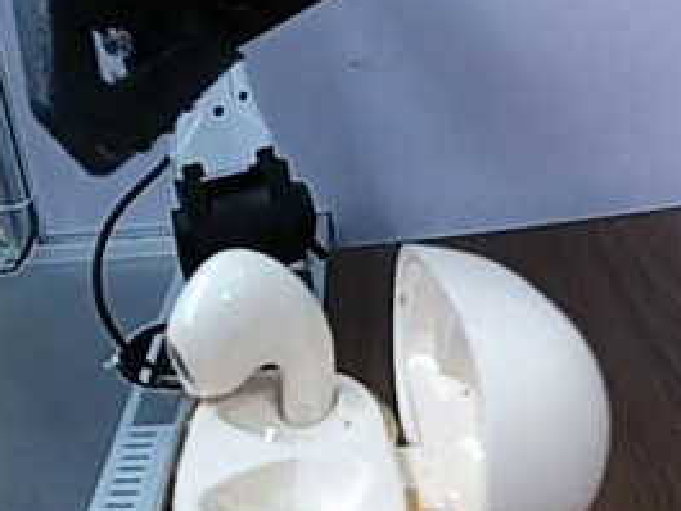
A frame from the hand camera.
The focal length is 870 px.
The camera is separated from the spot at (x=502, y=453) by 7.8 cm.
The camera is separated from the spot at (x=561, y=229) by 72.8 cm.
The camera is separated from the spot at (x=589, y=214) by 80.0 cm.
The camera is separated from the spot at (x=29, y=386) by 60.0 cm.
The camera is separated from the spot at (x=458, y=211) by 79.7 cm.
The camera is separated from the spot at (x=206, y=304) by 8.8 cm.
